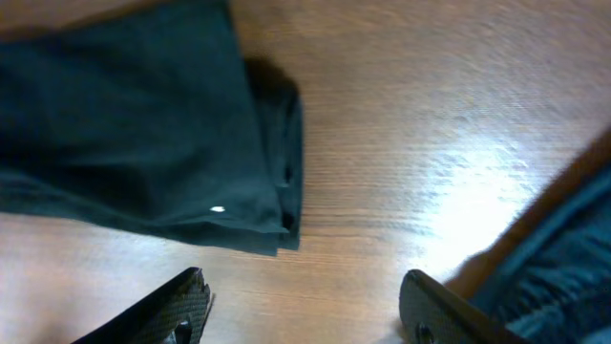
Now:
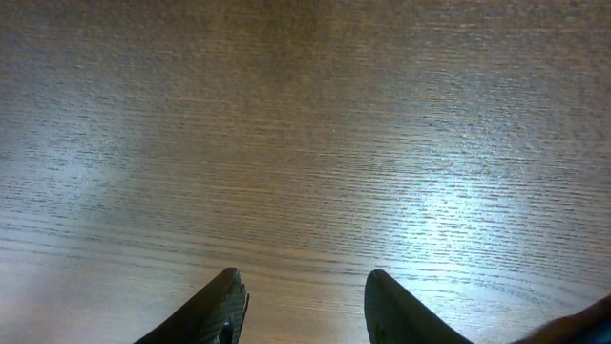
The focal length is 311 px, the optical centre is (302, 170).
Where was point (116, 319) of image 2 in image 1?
[120, 279]
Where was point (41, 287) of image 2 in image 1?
[62, 253]
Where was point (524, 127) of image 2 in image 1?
[372, 77]
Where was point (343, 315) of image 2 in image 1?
[288, 264]
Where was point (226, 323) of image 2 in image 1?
on the gripper
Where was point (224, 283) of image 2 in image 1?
on the gripper
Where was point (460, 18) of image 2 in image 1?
out of view
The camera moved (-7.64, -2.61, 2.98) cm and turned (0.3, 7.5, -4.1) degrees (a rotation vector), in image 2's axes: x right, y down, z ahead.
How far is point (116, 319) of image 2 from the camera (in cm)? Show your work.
Match in image 1: (120, 279)
Lens distortion: small
With the camera's turn undone = (120, 279) rotated by (-0.3, -7.5, 4.1) degrees = (52, 275)
Shift in x = 52 - 116 = -64 px
Pixels from centre = 52 - 302 = -250 px
Depth = (focal length · move right - pixels from centre · move ahead) / shift = (311 · (-7.64) - (-250) · 2.98) / (-64) = (-2376.04 - (-745)) / (-64) = -1631.04 / (-64) = 25.5 cm
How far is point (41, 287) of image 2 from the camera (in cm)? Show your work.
Match in image 1: (62, 253)
Lens distortion: small
With the camera's turn undone = (62, 253) rotated by (-0.3, -7.5, 4.1) degrees = (-18, 244)
Shift in x = -18 - 41 = -59 px
Pixels from centre = -18 - 302 = -320 px
Depth = (focal length · move right - pixels from centre · move ahead) / shift = (311 · (-7.64) - (-320) · 2.98) / (-59) = (-2376.04 - (-953.6)) / (-59) = -1422.44 / (-59) = 24.1 cm
